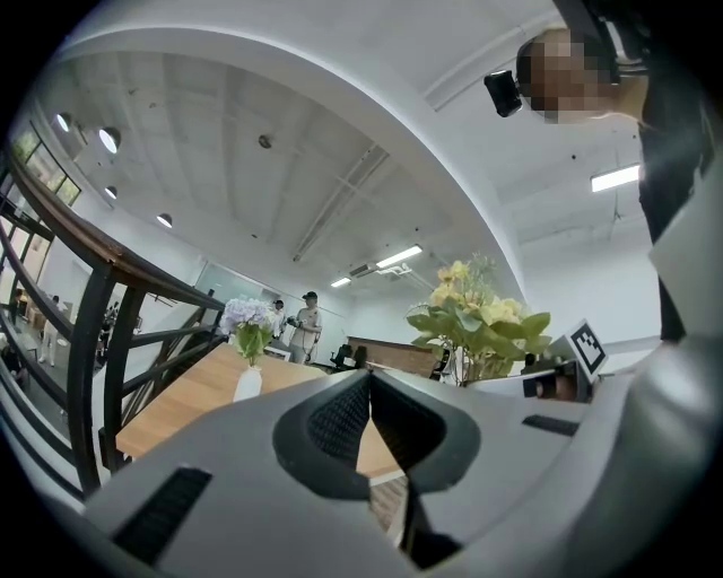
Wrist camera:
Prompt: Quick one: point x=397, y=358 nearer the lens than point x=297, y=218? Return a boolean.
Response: False

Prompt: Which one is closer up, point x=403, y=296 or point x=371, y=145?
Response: Point x=371, y=145

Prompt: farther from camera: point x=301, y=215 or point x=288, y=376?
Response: Point x=301, y=215

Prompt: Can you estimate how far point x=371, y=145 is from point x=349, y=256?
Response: Around 2.90 m

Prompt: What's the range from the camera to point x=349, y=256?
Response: Around 4.47 m

